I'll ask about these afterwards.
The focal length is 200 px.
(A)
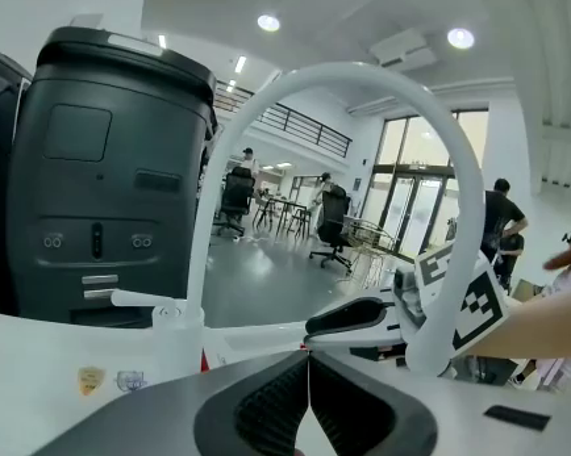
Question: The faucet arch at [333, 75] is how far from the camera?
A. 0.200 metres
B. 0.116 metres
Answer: B.

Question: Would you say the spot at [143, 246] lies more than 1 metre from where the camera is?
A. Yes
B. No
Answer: B.

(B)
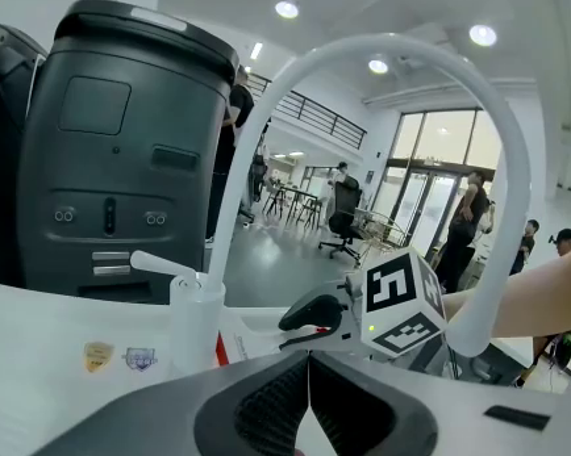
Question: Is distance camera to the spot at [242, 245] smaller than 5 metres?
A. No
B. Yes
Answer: B.

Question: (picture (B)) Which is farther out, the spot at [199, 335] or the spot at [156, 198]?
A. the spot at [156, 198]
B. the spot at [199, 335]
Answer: A.

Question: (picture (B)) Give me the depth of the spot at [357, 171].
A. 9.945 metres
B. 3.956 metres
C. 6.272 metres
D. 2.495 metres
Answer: C.

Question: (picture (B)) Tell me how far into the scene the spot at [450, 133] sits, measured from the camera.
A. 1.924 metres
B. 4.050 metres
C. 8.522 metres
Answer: B.

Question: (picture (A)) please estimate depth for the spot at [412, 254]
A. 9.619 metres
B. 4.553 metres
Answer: B.

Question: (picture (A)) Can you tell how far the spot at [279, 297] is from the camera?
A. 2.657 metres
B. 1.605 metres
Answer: B.

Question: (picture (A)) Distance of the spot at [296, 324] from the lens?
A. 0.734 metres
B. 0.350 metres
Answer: B.

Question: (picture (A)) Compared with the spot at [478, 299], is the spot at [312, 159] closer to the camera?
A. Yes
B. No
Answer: B.

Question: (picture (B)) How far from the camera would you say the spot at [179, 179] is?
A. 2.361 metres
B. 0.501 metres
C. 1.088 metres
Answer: B.

